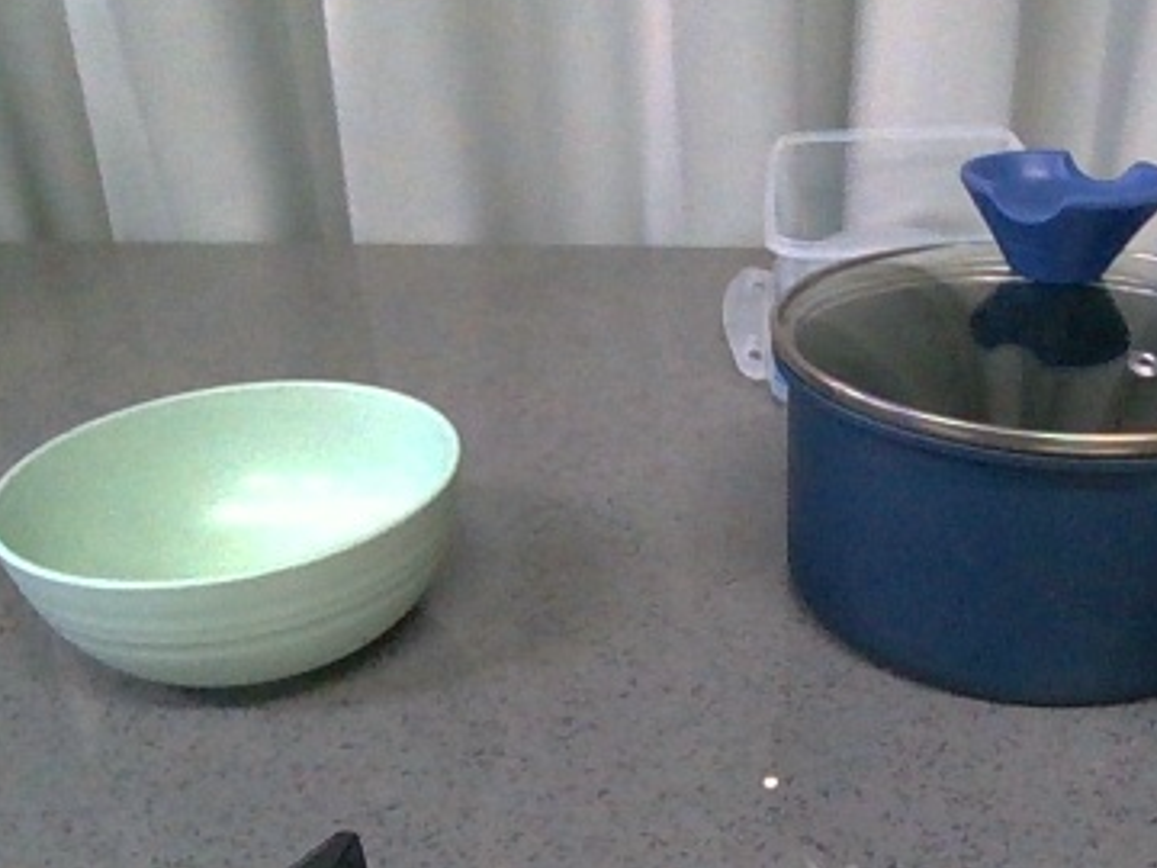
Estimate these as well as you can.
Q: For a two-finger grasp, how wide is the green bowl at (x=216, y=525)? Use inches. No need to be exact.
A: 5 inches
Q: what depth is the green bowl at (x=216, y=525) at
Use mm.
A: 438 millimetres
